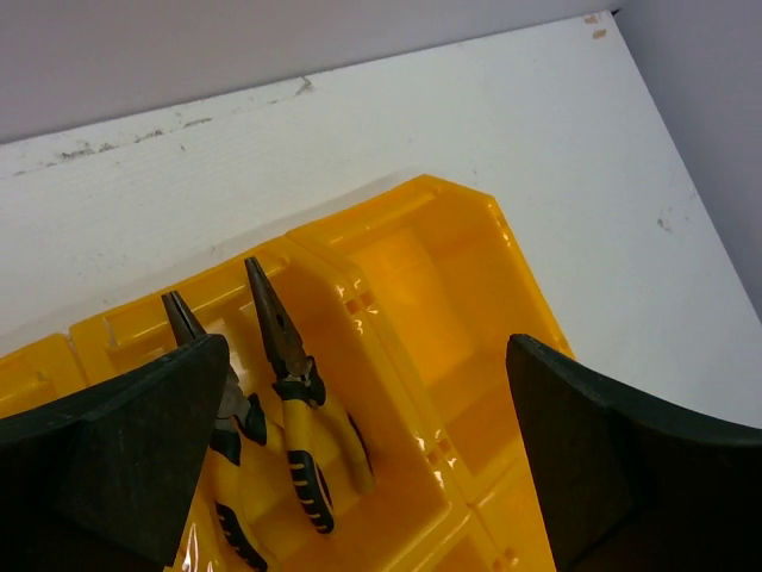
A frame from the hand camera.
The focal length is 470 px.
(1) In the camera image, which side of the yellow tray seen at (406, 288) is the hand on: right or left?
Solution: left
(2) If someone slid the yellow tray seen at (406, 288) over to the pliers seen at (300, 387), would it travel up or down in the frame?
Solution: down
(3) To line up with the pliers seen at (300, 387), does the gripper go right or left?
Solution: left
